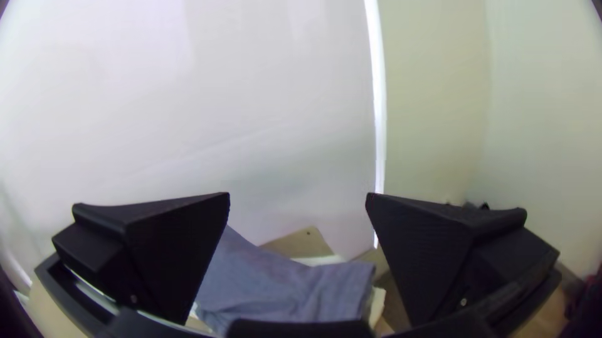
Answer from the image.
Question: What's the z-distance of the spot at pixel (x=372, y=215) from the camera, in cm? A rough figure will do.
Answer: Around 10 centimeters.

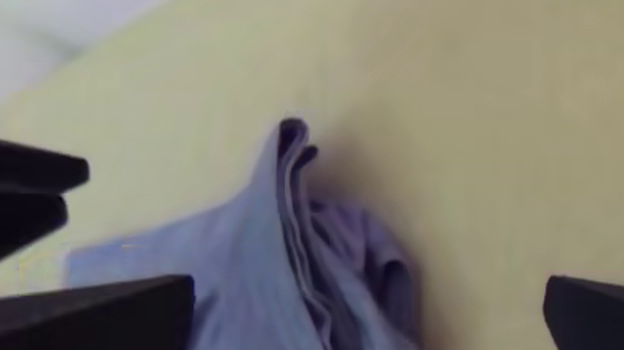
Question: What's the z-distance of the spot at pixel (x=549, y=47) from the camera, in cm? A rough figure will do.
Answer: Around 27 centimeters.

